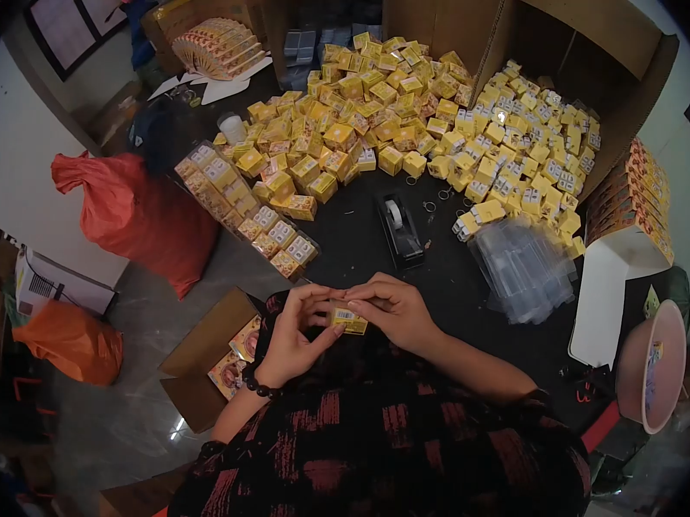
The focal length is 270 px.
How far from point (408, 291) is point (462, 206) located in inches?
13.13

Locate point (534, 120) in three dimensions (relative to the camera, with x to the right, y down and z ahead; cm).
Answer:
(46.7, -34.0, 46.0)

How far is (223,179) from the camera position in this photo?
0.413 meters

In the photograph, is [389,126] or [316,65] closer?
[389,126]

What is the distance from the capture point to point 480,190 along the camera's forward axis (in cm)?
51.3

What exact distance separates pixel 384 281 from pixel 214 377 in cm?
91.0

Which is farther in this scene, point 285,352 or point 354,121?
point 354,121

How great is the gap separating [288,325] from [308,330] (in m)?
0.077

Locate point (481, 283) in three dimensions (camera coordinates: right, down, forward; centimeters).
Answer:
(27.0, 4.9, 47.5)

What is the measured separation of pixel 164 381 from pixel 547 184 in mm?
1186

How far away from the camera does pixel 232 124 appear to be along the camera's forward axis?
0.557 metres

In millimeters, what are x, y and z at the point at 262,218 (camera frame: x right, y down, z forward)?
(-168, -81, 520)

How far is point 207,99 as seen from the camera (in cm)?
76.3

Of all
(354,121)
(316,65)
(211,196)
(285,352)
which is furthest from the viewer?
(316,65)

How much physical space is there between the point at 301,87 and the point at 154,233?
2.369 ft

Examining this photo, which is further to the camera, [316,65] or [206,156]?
[316,65]

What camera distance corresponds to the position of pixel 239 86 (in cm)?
77.3

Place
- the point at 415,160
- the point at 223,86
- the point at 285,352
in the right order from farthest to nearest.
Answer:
the point at 223,86 → the point at 415,160 → the point at 285,352

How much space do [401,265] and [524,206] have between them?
0.312 metres

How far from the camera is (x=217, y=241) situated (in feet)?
3.934

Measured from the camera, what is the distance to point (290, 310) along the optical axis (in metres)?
0.308

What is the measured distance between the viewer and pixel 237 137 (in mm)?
579

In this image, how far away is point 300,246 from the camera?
498 mm
